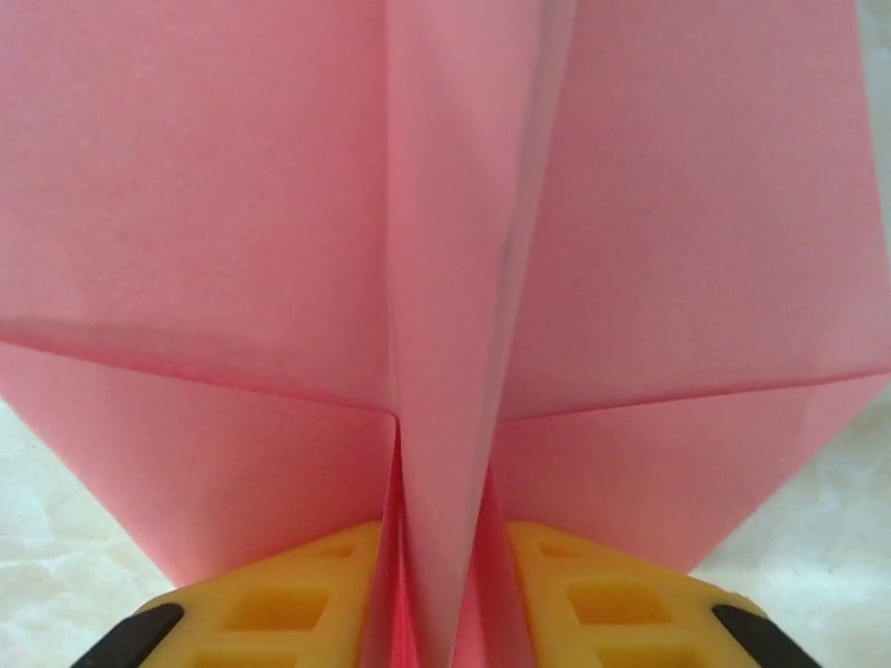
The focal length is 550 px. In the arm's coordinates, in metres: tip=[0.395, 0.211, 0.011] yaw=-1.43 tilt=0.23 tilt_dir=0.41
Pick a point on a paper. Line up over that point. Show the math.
Paper: pixel (567, 233)
Where the gripper would land: (449, 546)
Offset right in the image: about 0.019 m
Offset up in the image: about 0.053 m
Image right, in the arm's axes = (cos(yaw), sin(yaw)) = (cos(-1.43), sin(-1.43)) = (0.140, -0.990)
Image up, in the arm's axes = (-sin(yaw), cos(yaw)) = (0.990, 0.140)
Move = offset right * image right + offset up * image up = 0.019 * (0.140, -0.990) + 0.053 * (0.990, 0.140) = (0.055, -0.011) m
New position = tip + move = (0.395, 0.211) + (0.055, -0.011) = (0.450, 0.200) m
Distance to move = sqrt(0.055^2 + (-0.011)^2) = 0.056 m
Lined up before the move (within 0.02 m)? 0.056 >= 0.02, so no
